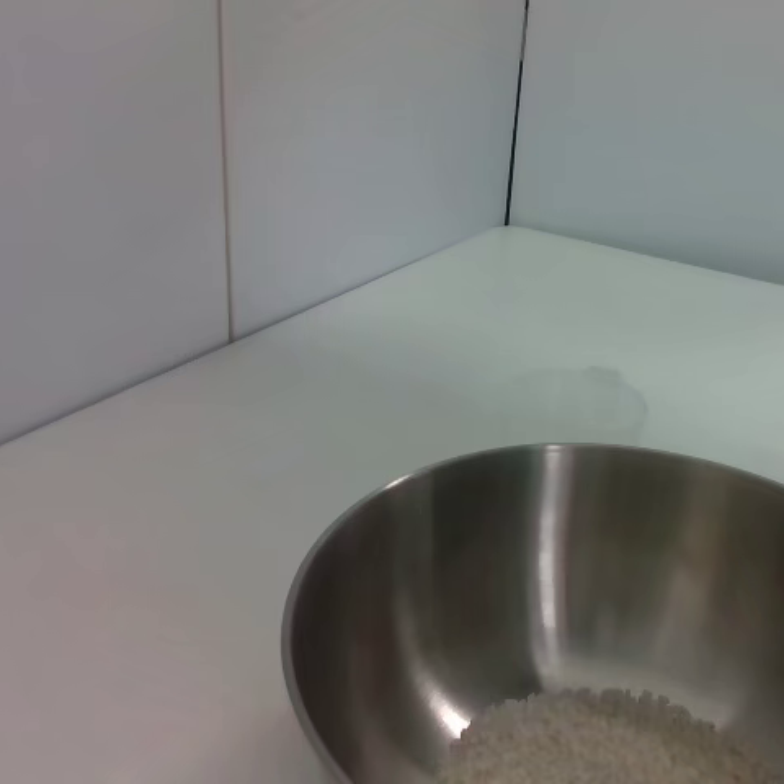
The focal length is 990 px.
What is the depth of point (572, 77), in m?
0.92
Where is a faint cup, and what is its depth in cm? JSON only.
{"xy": [582, 394], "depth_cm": 65.6}
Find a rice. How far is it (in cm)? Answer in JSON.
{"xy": [611, 737], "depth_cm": 37.8}
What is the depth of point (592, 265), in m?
0.90
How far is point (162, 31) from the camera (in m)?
0.56
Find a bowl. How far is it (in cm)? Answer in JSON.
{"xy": [644, 547], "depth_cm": 41.5}
